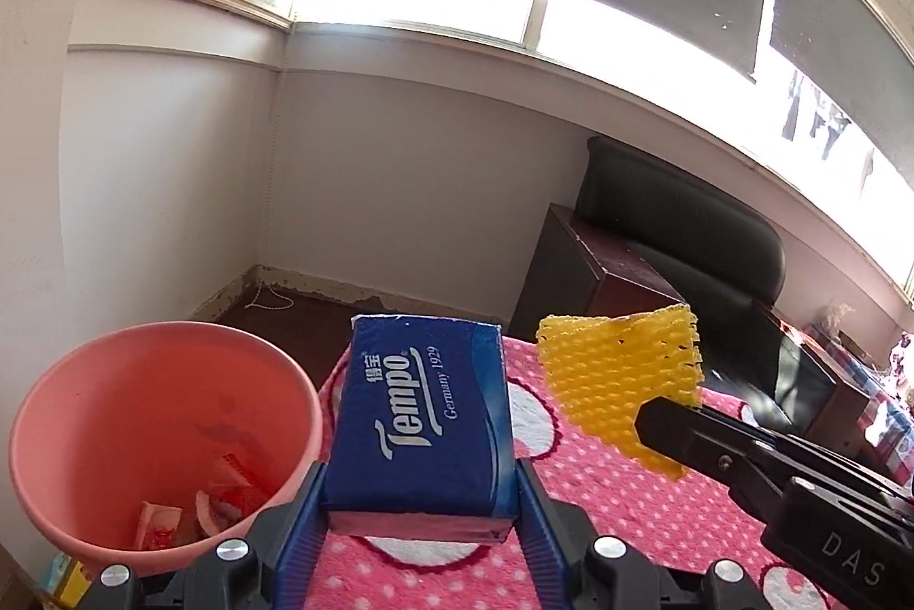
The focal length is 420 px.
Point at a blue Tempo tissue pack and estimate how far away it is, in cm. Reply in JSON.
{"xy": [420, 462], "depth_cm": 11.1}
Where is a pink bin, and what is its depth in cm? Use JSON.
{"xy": [129, 423], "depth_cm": 30.7}
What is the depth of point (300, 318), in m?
1.378
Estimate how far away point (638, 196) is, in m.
1.028
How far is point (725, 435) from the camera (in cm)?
11.0
